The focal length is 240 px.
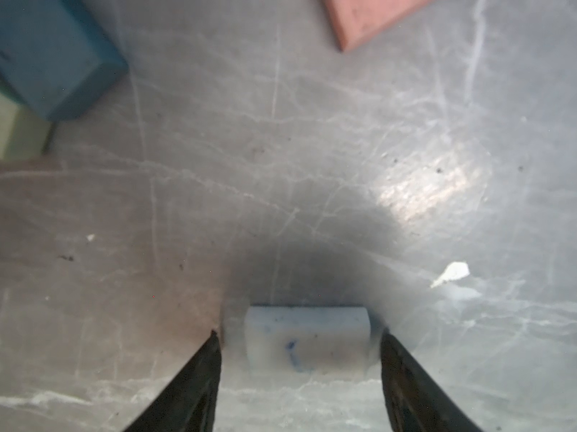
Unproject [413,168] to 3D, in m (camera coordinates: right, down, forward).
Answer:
(0.038, -0.014, 0.071)

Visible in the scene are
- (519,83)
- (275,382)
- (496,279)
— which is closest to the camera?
(519,83)

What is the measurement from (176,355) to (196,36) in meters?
0.11

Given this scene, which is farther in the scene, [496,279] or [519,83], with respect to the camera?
[496,279]

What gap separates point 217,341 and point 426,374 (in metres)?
0.07

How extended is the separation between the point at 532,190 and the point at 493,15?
48mm

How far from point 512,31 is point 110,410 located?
0.674ft

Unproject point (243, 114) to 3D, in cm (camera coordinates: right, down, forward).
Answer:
(-1.3, -2.8, 7.1)

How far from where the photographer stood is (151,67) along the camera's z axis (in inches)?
2.71

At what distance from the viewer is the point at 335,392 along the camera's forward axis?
0.349ft

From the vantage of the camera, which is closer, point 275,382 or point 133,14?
point 133,14

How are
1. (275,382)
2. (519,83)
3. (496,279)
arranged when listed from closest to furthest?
(519,83) < (496,279) < (275,382)

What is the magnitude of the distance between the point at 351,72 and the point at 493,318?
96 mm

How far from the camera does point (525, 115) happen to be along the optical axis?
6.3 centimetres

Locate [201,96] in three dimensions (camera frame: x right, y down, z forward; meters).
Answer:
(-0.025, -0.032, 0.070)

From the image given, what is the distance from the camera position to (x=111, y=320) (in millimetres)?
103

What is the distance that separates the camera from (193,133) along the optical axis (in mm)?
74

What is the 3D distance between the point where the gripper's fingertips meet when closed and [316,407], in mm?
36

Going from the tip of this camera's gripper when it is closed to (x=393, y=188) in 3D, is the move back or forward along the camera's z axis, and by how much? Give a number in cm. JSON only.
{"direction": "back", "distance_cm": 2.2}

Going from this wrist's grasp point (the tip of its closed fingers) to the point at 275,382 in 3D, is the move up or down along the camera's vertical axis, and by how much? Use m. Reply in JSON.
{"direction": "down", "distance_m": 0.019}

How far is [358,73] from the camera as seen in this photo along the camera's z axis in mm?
64

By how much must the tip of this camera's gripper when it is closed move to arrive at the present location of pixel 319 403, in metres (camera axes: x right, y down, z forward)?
(0.008, 0.030, 0.014)

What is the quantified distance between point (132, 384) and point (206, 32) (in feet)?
0.45

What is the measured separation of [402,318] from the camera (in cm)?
9.0

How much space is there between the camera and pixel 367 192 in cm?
7.5

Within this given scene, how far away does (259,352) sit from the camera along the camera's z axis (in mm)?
88

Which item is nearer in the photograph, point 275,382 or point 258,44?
point 258,44
